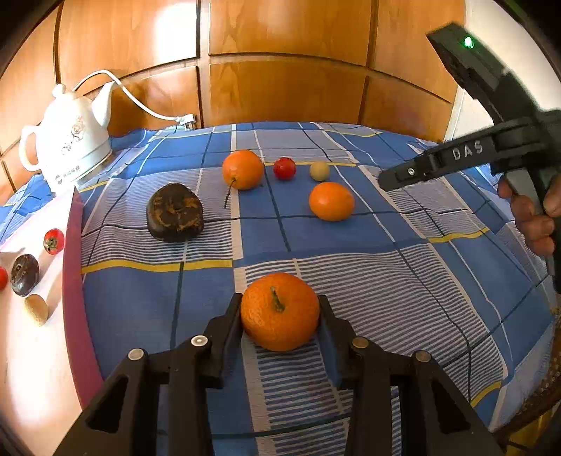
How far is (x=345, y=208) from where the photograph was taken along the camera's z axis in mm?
173

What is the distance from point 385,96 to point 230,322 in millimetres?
614

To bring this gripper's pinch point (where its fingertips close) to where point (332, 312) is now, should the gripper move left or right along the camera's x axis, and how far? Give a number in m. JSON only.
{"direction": "right", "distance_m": 0.026}

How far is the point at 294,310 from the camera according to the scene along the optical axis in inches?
3.66

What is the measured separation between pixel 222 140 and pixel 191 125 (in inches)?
5.22

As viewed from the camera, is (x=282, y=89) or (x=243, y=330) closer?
(x=243, y=330)

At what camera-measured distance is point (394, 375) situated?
0.06 meters

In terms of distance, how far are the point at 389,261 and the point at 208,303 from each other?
135 millimetres

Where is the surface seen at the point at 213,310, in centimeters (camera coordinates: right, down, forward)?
(-3.8, 3.8, 11.7)

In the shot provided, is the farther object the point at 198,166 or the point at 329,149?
the point at 329,149

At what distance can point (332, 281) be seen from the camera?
0.14m

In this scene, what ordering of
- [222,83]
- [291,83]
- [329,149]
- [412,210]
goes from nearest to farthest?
[412,210] < [329,149] < [222,83] < [291,83]

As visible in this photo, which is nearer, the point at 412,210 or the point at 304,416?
the point at 304,416

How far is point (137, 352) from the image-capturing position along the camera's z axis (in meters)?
0.06

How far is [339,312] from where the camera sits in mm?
120

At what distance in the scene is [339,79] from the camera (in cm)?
38.0

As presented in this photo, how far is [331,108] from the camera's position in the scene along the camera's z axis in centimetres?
43.2

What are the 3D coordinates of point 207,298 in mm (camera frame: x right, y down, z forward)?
(-43, 33, 123)

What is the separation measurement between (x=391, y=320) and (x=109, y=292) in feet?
0.62

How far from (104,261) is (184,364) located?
12.9cm

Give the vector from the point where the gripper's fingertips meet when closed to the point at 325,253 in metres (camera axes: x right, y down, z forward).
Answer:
(0.035, -0.028, 0.026)

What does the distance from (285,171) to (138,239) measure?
16.2 centimetres

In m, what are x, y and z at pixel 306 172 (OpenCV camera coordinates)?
(0.034, -0.087, 0.250)

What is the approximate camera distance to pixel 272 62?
33.6 centimetres

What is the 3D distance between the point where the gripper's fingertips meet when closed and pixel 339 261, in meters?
0.05

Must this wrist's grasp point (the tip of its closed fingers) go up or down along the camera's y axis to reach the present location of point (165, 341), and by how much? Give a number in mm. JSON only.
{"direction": "down", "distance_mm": 19}

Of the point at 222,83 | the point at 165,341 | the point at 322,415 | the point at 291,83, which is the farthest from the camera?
the point at 291,83
